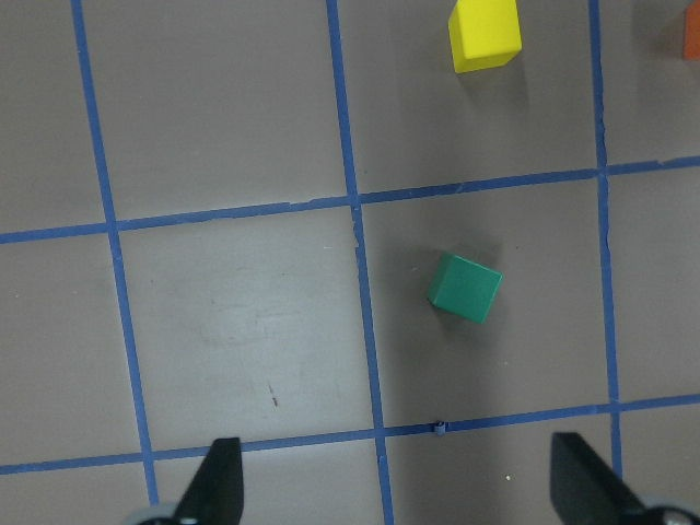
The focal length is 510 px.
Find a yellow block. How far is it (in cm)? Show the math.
Position in the image: (485, 26)
Edge pixels: (449, 38), (519, 28)
Apparent size = √((519 - 449)² + (38 - 28)²) = 71 px
Physical size ≈ 6.0 cm
Depth = focal length × physical size / apparent size = 510 × 6.0 / 71 = 43.1 cm
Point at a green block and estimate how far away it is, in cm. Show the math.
Position in the image: (465, 287)
Edge pixels: (454, 313), (474, 262)
Apparent size = √((474 - 454)² + (313 - 262)²) = 55 px
Physical size ≈ 4.8 cm
Depth = focal length × physical size / apparent size = 510 × 4.8 / 55 = 44.5 cm
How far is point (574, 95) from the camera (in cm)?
48.1
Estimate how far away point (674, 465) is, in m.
0.52
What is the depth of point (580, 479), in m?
0.12
